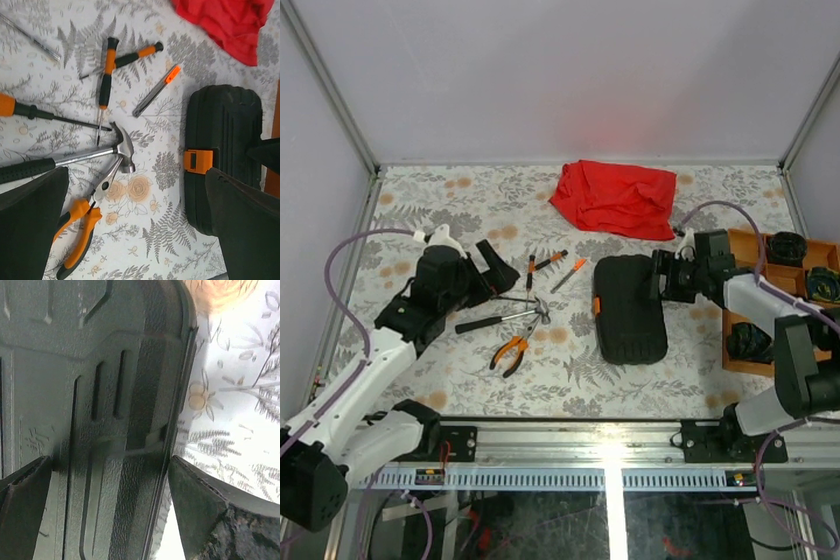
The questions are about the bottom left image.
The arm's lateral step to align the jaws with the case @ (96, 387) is 0.6 centimeters to the left.
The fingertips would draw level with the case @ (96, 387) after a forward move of 1.0 centimeters.
